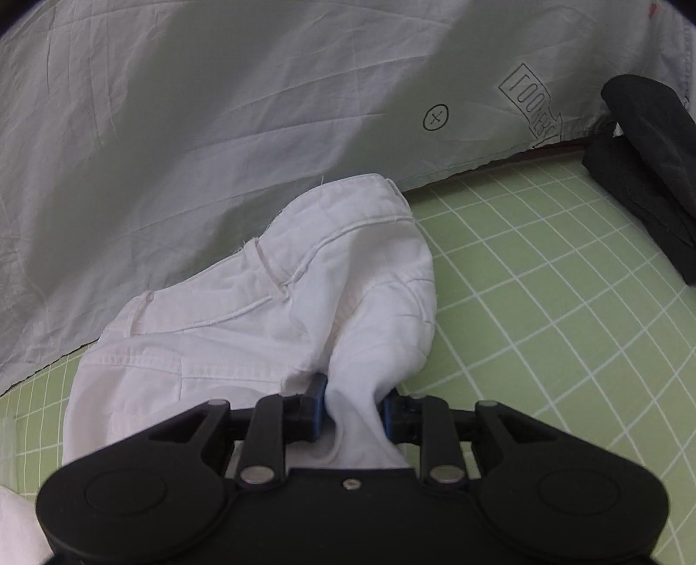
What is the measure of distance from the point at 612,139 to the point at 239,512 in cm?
44.4

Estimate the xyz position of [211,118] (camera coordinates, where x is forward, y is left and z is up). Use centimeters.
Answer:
(17.7, 9.7, 12.4)

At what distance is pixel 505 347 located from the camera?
0.189 meters

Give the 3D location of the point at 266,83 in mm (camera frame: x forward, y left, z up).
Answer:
(172, 59, 144)

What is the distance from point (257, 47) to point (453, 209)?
21.0 cm

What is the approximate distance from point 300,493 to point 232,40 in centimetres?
22.9

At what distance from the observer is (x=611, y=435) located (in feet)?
0.448

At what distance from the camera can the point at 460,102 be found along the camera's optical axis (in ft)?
0.683

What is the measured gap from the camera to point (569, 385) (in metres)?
0.163

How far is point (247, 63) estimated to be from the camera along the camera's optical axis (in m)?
0.158

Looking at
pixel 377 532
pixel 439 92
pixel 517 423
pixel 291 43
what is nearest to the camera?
pixel 377 532

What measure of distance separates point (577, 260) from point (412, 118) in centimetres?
17.3

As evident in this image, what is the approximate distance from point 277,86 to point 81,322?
0.277 meters

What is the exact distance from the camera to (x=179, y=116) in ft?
0.550

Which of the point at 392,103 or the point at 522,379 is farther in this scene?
the point at 392,103

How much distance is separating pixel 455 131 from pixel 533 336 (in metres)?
0.166

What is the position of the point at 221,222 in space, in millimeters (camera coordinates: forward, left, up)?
(226, 102, 60)

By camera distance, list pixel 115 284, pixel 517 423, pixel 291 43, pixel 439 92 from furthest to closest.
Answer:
1. pixel 115 284
2. pixel 439 92
3. pixel 291 43
4. pixel 517 423

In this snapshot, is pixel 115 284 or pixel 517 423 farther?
pixel 115 284

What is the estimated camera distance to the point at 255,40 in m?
0.148

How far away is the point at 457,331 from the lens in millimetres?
202

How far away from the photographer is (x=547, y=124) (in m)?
0.239

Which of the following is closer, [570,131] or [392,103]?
[392,103]
